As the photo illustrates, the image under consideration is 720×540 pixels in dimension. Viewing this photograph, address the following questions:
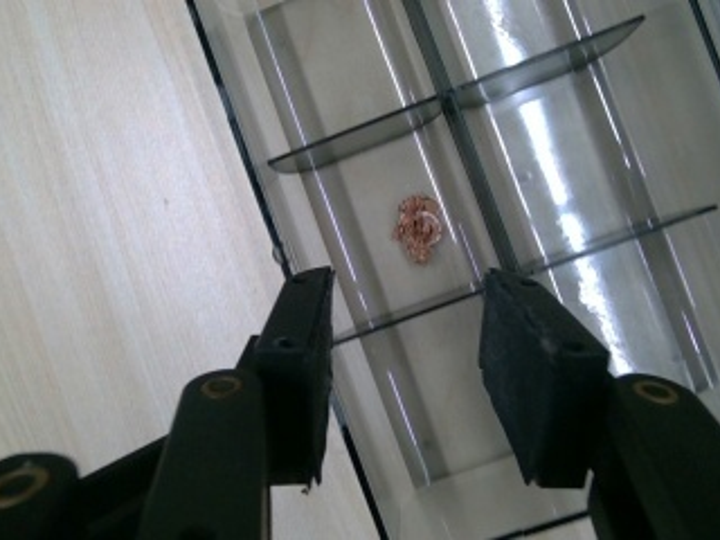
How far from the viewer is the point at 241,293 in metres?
0.178

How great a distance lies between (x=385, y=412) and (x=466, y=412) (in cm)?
2.8

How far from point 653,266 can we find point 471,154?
0.073 meters

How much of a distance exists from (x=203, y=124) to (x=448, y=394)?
0.132m

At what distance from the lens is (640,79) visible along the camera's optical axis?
0.542 feet

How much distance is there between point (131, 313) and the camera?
181 millimetres

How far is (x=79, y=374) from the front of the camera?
183 mm

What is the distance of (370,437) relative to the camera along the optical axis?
0.573 ft

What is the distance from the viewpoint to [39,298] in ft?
0.603

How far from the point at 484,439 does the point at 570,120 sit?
0.115 meters

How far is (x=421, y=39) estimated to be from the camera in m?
0.170

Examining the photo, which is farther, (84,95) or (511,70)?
(84,95)

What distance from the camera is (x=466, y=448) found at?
0.566 feet

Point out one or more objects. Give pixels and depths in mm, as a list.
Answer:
- box (604, 145): 167 mm
- small copper-coloured coil (419, 228): 171 mm

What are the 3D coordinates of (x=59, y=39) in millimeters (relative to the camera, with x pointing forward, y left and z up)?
(182, 113, 87)

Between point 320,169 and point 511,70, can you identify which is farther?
point 320,169

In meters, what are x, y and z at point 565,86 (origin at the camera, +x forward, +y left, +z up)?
(0.167, -0.071, 0.063)

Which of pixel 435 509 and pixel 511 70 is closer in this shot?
pixel 511 70
